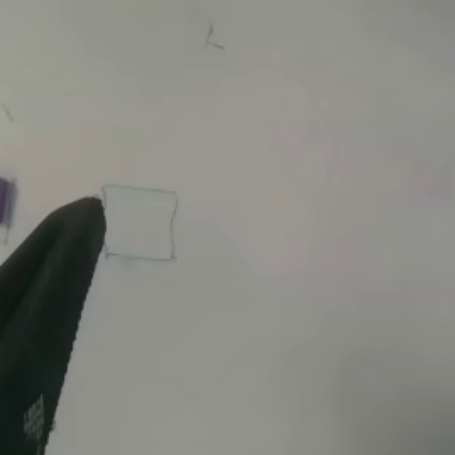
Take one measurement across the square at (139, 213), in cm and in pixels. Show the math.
Actual size ~ 4.7 cm
Opposite edges: (138, 257), (140, 188)
Apparent size = sqrt((140 - 138)**2 + (257 - 188)**2) = 69 px
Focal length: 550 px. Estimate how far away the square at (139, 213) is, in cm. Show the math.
Depth = focal length * actual size / apparent size = 550 * 4.7 / 69 = 37.5 cm
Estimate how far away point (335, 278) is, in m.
0.38
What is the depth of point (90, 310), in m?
0.37
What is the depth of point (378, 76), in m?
0.39
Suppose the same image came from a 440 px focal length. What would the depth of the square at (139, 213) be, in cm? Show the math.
Depth = focal length * actual size / apparent size = 440 * 4.7 / 69 = 30.0 cm
